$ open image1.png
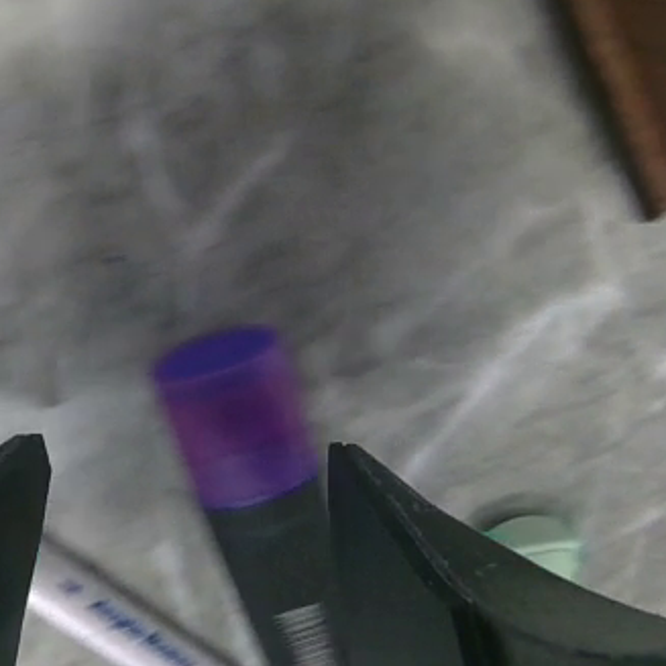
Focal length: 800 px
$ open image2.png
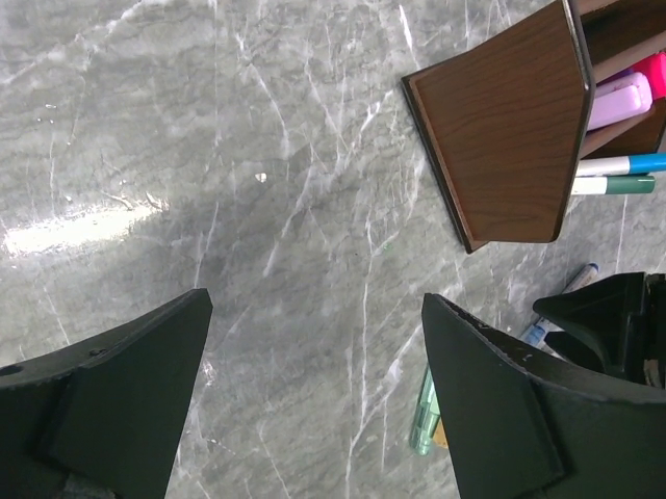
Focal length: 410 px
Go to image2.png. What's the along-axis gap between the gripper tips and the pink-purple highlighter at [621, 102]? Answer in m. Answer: 0.135 metres.
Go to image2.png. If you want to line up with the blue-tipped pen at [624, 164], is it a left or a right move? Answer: Right.
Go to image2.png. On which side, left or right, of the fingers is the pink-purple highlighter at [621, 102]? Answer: Right.
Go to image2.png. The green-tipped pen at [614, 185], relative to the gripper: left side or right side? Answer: Right.
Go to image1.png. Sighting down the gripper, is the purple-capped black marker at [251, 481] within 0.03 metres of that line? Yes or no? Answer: Yes.
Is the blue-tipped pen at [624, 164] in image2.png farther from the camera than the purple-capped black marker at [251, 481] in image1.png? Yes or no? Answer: Yes.
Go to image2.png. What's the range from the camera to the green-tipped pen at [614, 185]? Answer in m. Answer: 0.288 metres.
